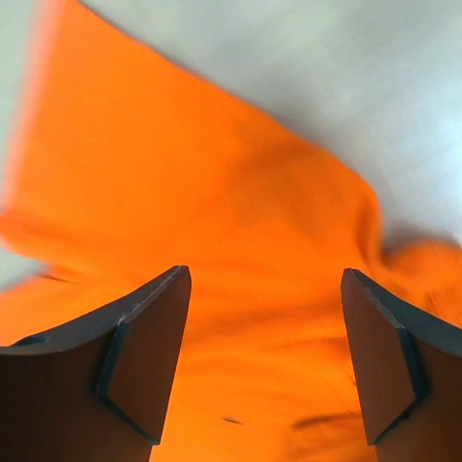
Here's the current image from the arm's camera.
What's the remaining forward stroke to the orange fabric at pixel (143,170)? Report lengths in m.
0.101
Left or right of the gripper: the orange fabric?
left
